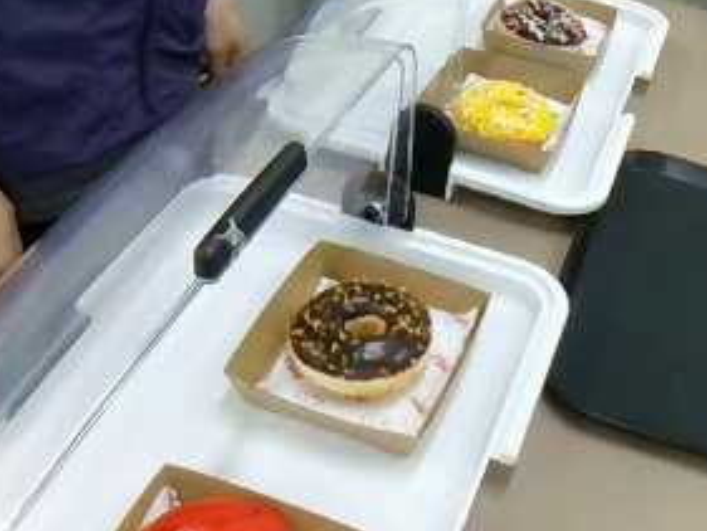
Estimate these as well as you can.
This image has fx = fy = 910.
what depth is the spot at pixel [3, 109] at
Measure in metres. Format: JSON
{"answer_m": 0.667}

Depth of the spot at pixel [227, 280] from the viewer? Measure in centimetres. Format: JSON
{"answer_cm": 65.5}

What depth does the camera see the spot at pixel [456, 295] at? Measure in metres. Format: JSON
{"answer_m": 0.628}

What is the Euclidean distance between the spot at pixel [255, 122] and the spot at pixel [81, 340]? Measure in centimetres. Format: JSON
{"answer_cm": 17.3}

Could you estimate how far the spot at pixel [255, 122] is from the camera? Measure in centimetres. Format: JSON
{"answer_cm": 49.4}

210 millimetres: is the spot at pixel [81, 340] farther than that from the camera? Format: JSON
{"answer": true}

